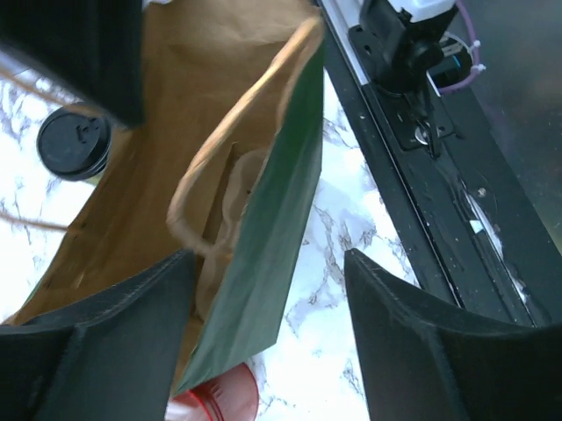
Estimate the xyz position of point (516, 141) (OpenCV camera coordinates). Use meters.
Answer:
(0.290, -0.091, 0.423)

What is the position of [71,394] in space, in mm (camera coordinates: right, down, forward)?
(-40, 34, 64)

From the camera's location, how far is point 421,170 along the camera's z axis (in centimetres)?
43.1

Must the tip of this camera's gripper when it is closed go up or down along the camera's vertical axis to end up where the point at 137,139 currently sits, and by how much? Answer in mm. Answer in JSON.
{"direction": "up", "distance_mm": 67}

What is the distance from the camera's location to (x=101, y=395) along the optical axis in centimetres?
7.3

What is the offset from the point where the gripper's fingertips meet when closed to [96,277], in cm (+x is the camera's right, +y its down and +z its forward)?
(-10.4, 1.9, 5.3)

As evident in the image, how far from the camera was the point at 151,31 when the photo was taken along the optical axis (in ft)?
0.692

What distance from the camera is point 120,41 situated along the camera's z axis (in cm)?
16.6

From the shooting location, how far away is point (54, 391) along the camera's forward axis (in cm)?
6.0

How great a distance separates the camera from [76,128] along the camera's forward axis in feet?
1.206

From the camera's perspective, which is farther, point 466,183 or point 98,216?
point 466,183

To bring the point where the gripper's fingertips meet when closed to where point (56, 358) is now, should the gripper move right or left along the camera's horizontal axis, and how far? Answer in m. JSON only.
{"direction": "left", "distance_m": 0.033}

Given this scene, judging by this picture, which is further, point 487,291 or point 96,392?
point 487,291

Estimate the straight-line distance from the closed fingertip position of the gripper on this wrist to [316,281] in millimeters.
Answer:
276

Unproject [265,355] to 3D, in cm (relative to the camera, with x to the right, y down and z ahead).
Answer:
(-2.1, 16.5, 40.1)

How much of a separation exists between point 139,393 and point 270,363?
333mm

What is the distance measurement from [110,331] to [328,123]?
1.387 ft

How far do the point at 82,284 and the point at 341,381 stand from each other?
302mm

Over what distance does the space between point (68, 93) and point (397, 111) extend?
1.285 feet

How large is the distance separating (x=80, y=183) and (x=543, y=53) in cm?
65.0

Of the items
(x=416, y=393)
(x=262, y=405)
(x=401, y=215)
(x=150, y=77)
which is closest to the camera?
(x=416, y=393)

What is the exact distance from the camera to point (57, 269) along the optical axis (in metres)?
0.175

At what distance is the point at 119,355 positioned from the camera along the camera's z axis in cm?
8.0

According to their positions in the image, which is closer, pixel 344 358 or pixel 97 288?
pixel 97 288

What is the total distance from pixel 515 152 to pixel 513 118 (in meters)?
0.045

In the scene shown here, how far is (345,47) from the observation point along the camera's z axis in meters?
0.488

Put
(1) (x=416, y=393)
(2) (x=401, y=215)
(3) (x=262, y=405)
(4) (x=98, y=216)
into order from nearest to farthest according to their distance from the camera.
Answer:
(1) (x=416, y=393)
(4) (x=98, y=216)
(3) (x=262, y=405)
(2) (x=401, y=215)
